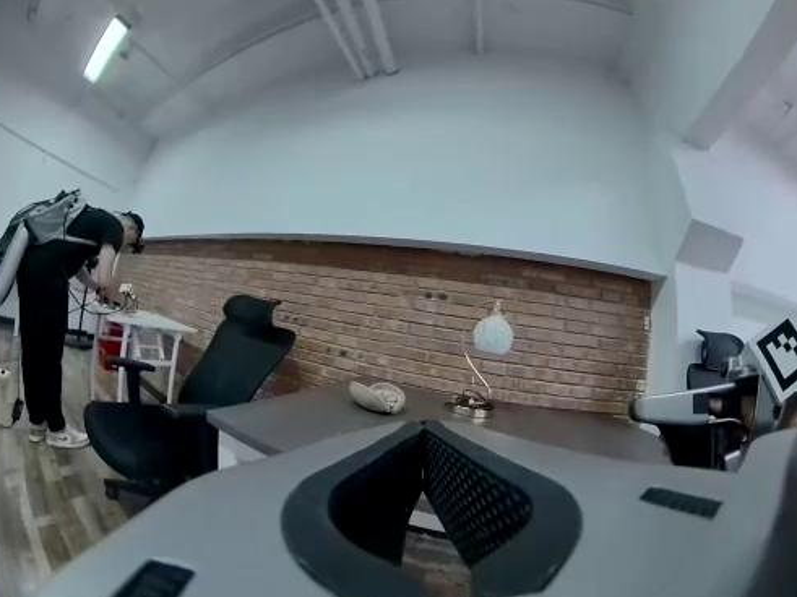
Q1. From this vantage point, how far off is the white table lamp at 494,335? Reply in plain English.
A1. I'd estimate 770 millimeters.

